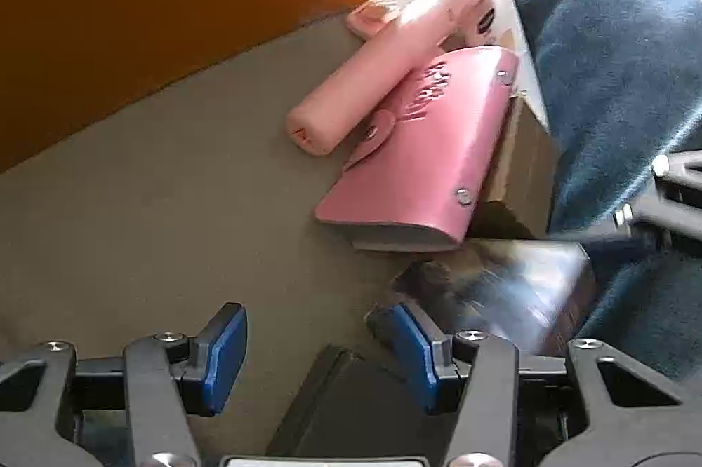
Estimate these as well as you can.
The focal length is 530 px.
Longest visible extent of the pink card holder? It may not be in the frame, in which case answer "can't see it".
109 mm
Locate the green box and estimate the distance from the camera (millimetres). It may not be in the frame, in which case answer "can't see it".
can't see it
